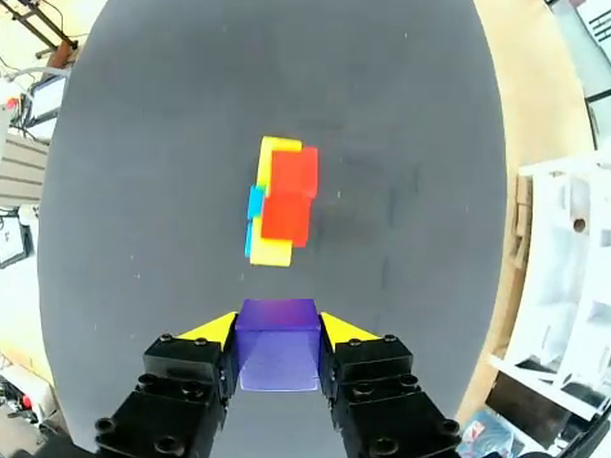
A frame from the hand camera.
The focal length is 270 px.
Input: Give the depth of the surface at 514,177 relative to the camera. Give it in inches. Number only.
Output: 47.3
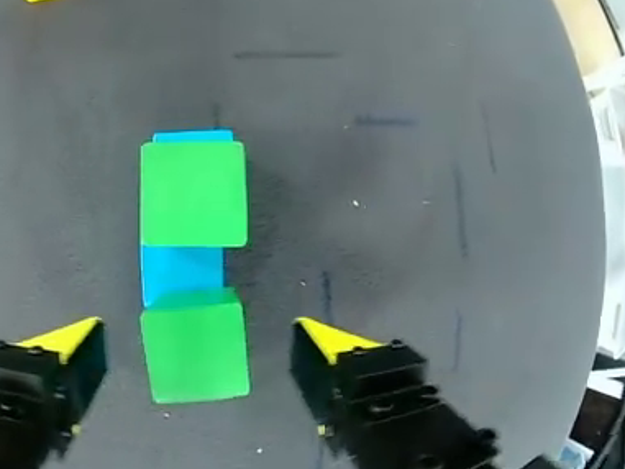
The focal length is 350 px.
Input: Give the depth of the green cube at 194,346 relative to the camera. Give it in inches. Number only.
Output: 3.6
